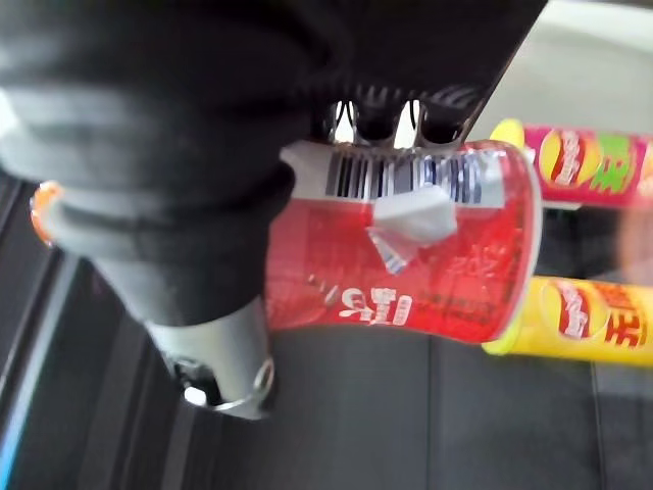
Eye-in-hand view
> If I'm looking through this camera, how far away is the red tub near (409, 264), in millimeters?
90mm
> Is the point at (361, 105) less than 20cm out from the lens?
yes
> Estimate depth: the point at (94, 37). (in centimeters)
3.6cm
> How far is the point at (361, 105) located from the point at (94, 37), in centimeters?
7.6cm
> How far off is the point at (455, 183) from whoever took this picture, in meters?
0.089m
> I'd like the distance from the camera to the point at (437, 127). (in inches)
3.9in
